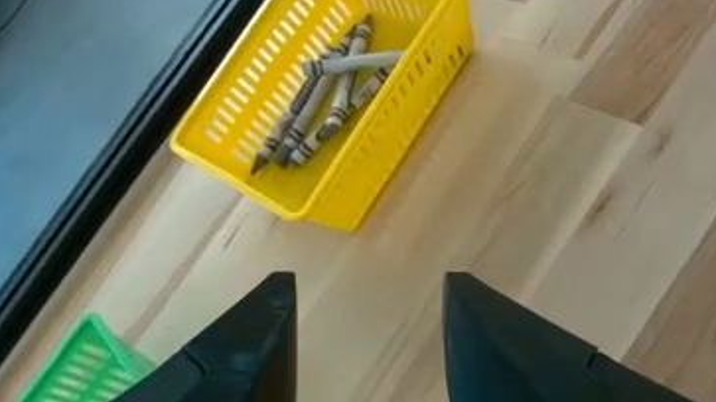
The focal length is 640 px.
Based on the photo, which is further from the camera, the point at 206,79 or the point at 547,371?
the point at 206,79

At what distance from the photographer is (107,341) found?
309 mm

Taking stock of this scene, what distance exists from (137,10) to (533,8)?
2.138 metres

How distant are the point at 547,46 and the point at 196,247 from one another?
230 millimetres

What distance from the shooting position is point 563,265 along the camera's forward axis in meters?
0.284

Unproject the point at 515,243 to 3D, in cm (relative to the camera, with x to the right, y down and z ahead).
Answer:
(7.1, 1.9, 29.7)

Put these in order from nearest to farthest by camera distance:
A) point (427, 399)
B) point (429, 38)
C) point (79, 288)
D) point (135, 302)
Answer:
1. point (427, 399)
2. point (429, 38)
3. point (135, 302)
4. point (79, 288)

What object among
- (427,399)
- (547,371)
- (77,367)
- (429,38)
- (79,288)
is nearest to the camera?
(547,371)

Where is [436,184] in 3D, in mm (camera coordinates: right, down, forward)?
(40, -9, 330)

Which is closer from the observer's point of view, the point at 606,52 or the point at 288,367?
the point at 288,367

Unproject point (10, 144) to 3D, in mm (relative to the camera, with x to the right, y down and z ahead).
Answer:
(-1268, -206, 2244)

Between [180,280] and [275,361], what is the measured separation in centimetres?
32.1

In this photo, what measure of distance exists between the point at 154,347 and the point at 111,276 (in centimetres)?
7.0

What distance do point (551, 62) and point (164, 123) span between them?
25.8 cm

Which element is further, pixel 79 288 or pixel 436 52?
pixel 79 288

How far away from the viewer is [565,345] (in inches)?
3.07

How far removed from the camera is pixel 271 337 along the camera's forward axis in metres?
0.078

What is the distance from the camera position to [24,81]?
2.386 m

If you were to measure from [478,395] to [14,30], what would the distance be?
9.820 ft

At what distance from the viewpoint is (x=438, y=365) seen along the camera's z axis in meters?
0.290

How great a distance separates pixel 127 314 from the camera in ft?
1.282

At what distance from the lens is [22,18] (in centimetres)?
260.9

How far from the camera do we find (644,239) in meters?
0.273
